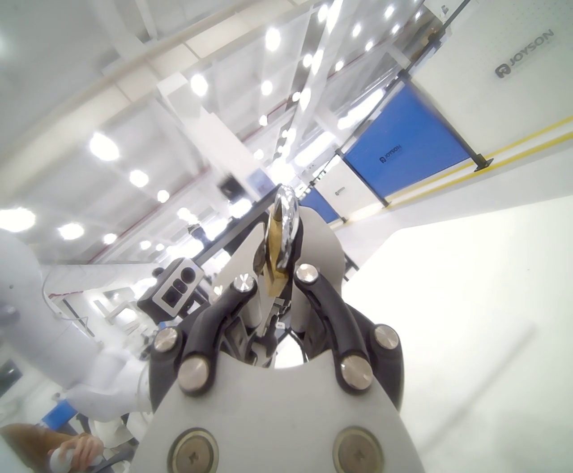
Guess how far the point at [205, 30] is from the lens. I need it in meters.
about 2.77 meters
Give the 3D distance separating the point at [127, 244] and the point at [495, 347]. I need it in meters.
about 6.51 meters
Find the real distance, not the image one, between the point at [112, 250] and the point at [205, 30]. I need it in meters.
about 4.99 meters
Camera distance of the point at [127, 244] (meters)?
about 5.24 meters
